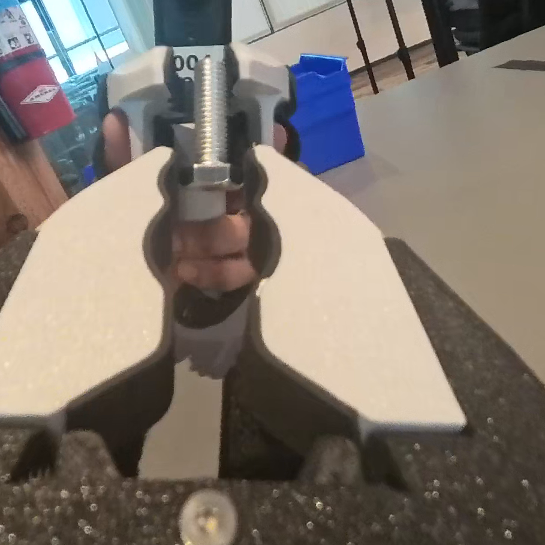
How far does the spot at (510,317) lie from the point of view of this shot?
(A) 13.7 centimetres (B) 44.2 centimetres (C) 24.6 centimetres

C

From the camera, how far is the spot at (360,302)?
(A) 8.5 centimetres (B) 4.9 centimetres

A

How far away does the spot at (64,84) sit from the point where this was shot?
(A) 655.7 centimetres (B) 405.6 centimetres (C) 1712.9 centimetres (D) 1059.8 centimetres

B

